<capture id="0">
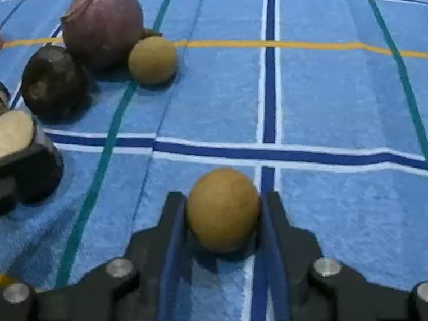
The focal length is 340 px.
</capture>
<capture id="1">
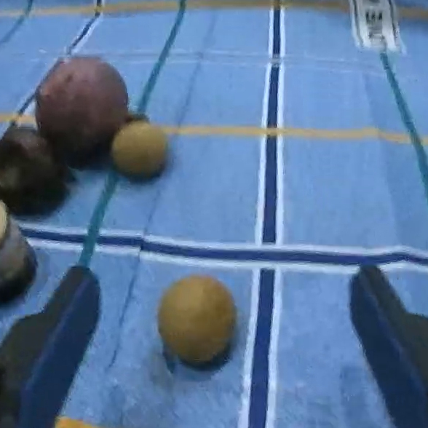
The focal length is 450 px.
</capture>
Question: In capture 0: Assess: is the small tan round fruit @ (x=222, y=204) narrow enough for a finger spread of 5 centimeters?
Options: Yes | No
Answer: Yes

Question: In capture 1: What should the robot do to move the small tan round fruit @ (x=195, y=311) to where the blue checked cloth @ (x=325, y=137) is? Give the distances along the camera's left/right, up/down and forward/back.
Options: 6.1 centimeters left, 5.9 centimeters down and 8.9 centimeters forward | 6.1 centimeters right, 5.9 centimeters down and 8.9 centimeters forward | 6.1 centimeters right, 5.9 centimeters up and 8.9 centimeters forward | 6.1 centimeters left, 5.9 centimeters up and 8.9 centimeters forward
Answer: 6.1 centimeters right, 5.9 centimeters up and 8.9 centimeters forward

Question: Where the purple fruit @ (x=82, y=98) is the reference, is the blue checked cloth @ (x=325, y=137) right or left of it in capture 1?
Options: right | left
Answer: right

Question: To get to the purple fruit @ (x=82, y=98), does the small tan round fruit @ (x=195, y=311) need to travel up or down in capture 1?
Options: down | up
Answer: up

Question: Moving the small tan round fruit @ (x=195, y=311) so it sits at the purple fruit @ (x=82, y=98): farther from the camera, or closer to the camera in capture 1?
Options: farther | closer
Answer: farther

